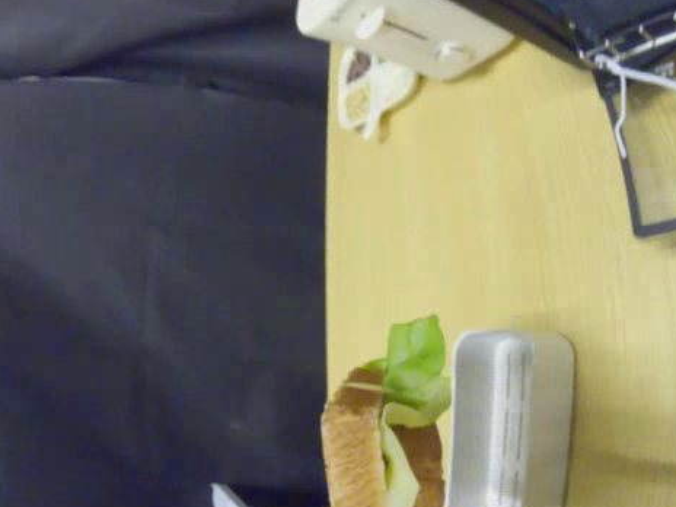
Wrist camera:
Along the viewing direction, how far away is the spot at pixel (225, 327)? roughly 85.2 centimeters
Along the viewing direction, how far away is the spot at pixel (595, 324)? roughly 26.9 centimeters
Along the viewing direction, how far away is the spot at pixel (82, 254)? roughly 75.6 centimeters
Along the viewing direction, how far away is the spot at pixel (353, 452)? roughly 11.1 centimeters
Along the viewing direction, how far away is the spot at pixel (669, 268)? roughly 23.0 centimeters
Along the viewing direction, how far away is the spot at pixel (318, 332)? roughly 91.9 centimeters
